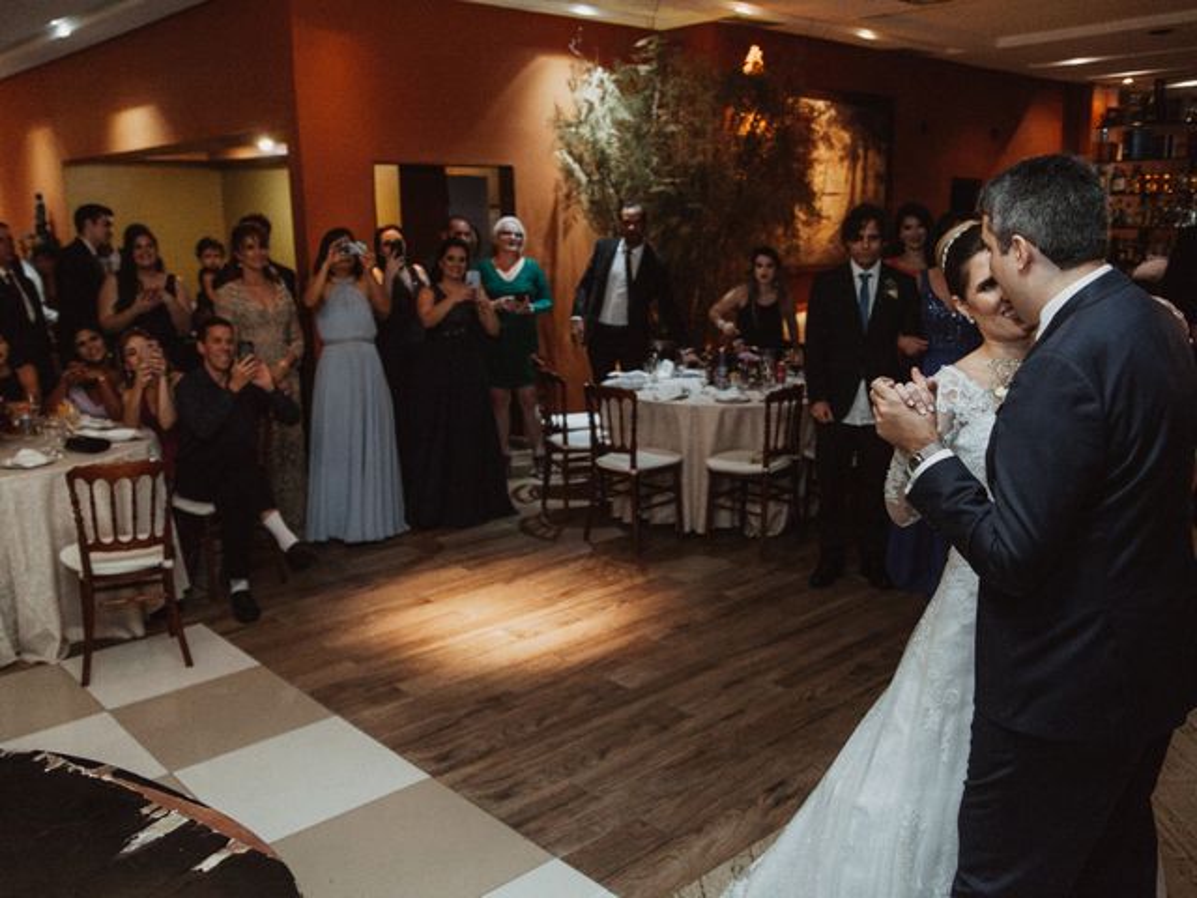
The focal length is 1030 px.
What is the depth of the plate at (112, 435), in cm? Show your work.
Edge pixels: (75, 434), (143, 433)
Real span: about 31.7 cm
Span in pixels = sqrt((143 - 75)^2 + (434 - 433)^2) = 68 px
Depth = focal length * real span / span in pixels = 1030 * 31.7 / 68 = 480.2 cm
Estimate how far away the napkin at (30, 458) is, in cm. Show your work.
Edge pixels: (9, 460), (53, 460)
Real span: about 18.4 cm
Span in pixels = 53 - 9 = 44 px
Depth = focal length * real span / span in pixels = 1030 * 18.4 / 44 = 430.7 cm
